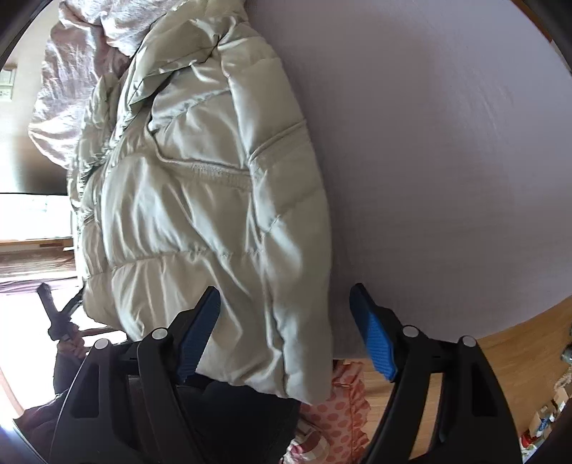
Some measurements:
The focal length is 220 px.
the spot at pixel (387, 339) observed depth	7.0 centimeters
est. distance the spot at pixel (154, 344) to the spot at pixel (149, 382)	2.0 centimeters
dist the spot at pixel (382, 319) to the spot at pixel (156, 334)	9.2 centimeters
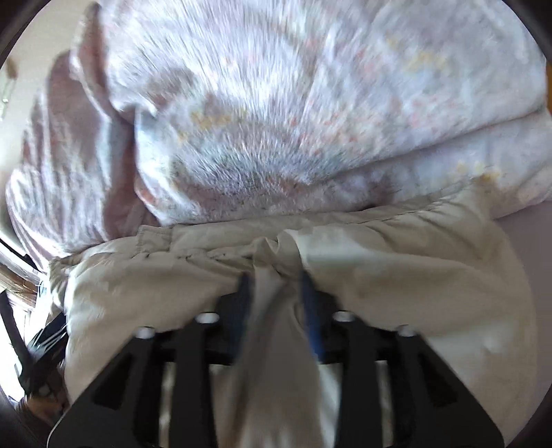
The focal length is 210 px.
the spot at pixel (202, 318) observed depth	7.9 centimeters
est. distance the spot at pixel (426, 180) to the spot at pixel (183, 110)	22.7 centimeters
dist the spot at pixel (202, 318) to the spot at pixel (287, 62)	15.5 centimeters
